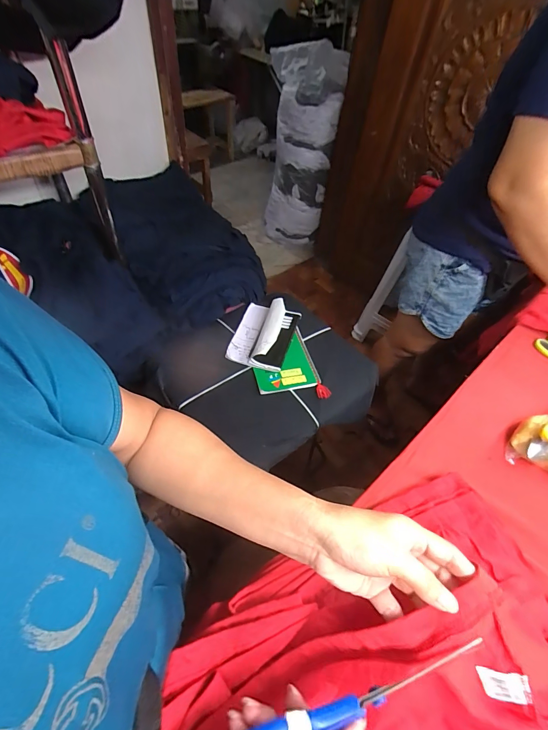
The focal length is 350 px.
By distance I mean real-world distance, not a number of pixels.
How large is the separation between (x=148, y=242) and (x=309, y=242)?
1592 millimetres

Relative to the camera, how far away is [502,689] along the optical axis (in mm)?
268

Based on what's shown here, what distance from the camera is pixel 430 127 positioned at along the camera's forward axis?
1.507 meters

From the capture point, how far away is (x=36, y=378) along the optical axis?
0.212m

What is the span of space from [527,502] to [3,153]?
95.9 centimetres

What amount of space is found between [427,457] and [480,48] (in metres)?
1.642

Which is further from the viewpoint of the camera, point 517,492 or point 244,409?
point 244,409

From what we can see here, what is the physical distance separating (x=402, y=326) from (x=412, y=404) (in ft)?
1.952

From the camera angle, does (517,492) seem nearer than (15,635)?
No

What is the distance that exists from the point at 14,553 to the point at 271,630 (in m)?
0.272

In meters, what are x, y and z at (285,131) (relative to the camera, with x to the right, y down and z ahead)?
(0.057, -1.201, 1.796)

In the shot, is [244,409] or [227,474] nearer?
[227,474]

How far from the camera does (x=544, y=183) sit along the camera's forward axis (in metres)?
0.599

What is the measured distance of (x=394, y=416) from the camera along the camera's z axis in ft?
5.122

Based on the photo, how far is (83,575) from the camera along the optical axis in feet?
0.675

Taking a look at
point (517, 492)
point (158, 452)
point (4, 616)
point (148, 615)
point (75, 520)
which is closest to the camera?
point (4, 616)

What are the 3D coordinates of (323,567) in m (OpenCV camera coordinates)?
(0.040, 0.162, 0.280)

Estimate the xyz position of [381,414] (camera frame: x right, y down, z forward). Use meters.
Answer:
(0.497, 0.229, 1.611)

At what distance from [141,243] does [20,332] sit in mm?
767

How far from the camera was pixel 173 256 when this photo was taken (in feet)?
2.906

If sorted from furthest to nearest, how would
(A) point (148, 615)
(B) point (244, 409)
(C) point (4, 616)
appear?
(B) point (244, 409) → (A) point (148, 615) → (C) point (4, 616)

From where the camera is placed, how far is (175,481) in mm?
337

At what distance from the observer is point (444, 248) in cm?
86.0
